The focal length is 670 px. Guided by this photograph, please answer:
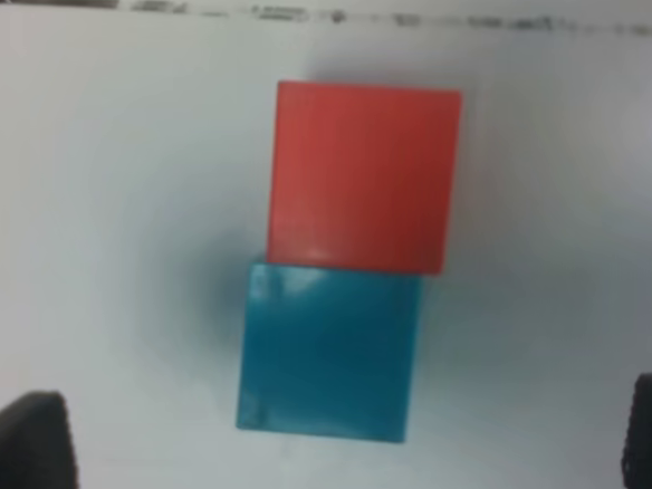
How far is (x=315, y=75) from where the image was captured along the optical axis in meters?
0.20

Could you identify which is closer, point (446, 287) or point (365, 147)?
point (365, 147)

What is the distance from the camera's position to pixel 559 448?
199 mm

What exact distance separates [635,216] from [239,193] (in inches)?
4.45

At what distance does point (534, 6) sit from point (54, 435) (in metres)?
0.16

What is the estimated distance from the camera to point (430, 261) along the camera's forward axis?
16.4 centimetres

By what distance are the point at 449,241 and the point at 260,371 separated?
2.66 inches

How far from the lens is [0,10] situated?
200mm

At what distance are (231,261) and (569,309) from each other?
0.10 meters

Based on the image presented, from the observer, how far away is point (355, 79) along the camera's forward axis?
19.6 cm

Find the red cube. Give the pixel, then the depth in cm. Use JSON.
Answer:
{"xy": [361, 176], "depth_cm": 16.3}

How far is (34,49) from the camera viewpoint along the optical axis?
0.20 m

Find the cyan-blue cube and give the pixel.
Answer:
(327,352)

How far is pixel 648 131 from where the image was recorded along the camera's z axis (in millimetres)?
192

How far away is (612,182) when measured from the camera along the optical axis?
193 mm

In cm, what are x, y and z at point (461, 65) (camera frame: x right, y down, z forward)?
(3.8, -5.1, 19.3)

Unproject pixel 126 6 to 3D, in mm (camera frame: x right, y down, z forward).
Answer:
(-58, -70, 198)

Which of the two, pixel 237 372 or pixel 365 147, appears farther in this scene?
pixel 237 372
